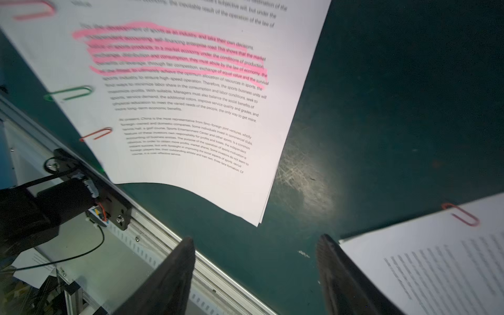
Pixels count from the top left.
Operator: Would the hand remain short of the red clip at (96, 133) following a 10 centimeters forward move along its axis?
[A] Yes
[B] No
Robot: A
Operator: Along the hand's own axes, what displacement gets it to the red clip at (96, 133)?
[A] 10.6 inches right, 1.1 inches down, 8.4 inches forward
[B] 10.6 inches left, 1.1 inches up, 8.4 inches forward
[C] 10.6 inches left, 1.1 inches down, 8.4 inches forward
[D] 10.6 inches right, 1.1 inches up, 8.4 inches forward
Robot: C
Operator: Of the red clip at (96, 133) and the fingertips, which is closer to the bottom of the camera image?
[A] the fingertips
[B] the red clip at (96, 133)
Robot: A
